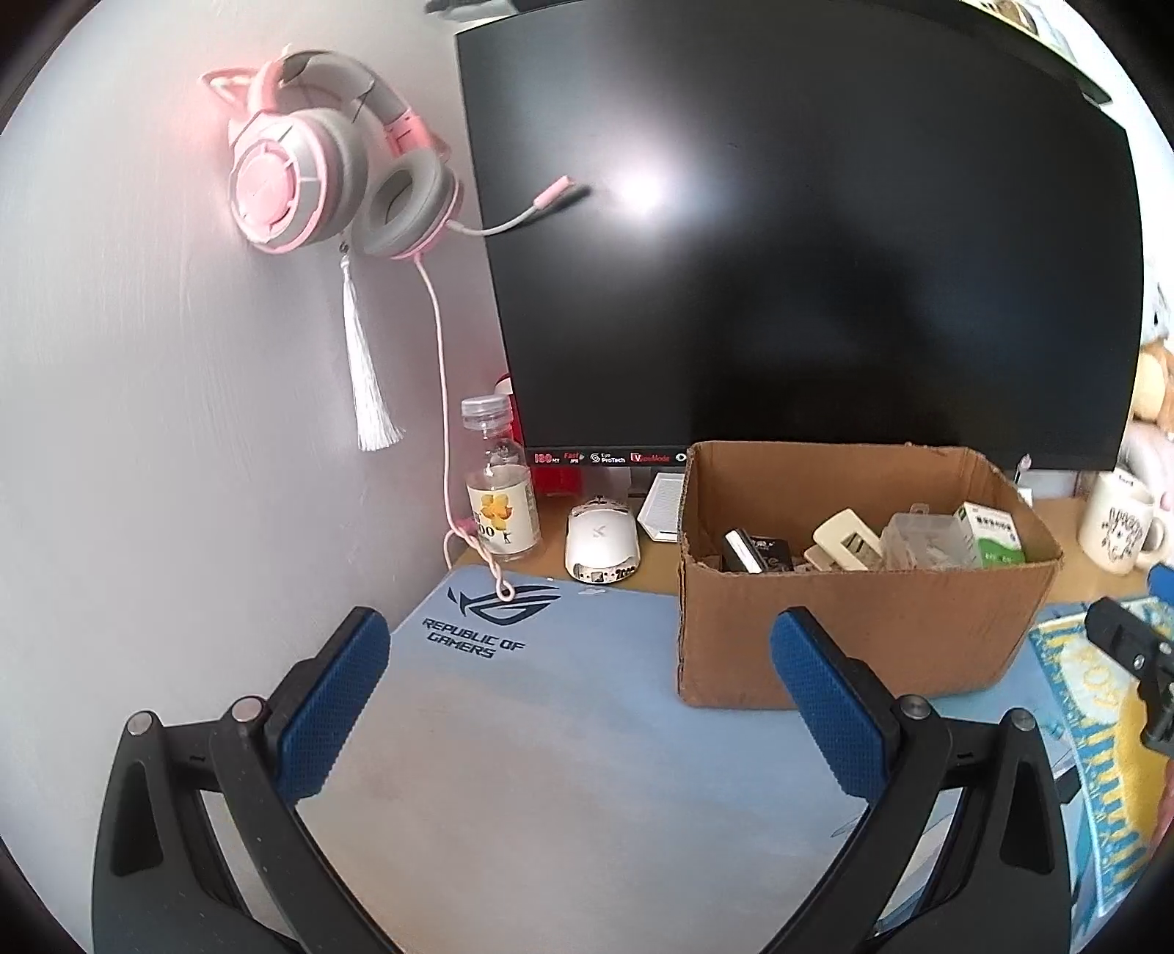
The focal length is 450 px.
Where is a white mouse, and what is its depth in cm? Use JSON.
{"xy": [601, 528], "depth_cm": 37.9}
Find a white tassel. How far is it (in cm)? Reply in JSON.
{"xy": [376, 432], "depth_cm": 32.2}
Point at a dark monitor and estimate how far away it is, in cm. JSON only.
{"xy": [845, 220], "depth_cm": 22.0}
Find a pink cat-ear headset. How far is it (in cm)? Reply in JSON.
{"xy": [299, 166], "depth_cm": 16.7}
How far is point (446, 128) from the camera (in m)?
0.347
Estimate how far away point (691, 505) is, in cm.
29.0
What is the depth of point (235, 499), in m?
0.233
